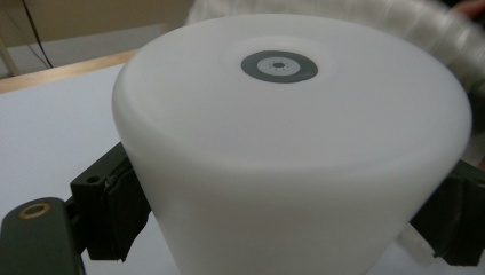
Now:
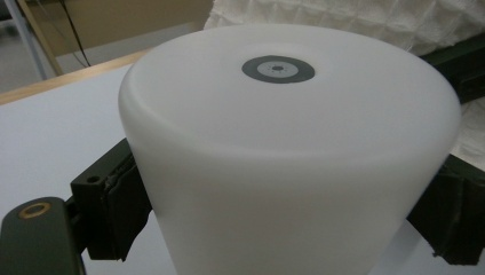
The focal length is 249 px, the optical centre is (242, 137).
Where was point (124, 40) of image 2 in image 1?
[89, 36]
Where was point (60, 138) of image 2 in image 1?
[13, 148]
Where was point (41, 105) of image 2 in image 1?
out of view
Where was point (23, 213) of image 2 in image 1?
on the gripper
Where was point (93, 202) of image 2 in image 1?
on the gripper
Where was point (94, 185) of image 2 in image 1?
on the gripper
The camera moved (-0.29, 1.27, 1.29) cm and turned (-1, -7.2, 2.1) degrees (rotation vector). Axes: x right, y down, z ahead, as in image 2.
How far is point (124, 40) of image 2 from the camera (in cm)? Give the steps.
Same point in image 1: (89, 36)
Lens distortion: small
With the camera's turn undone = (89, 36) rotated by (1, 7.2, -2.1) degrees = (125, 43)
Shift in y = 43 − 40 = 3 px, too small to triangulate
Depth ≈ 146.1 cm
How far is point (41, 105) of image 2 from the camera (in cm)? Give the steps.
Same point in image 1: out of view, so can't triangulate
Depth ≈ 28.3 cm
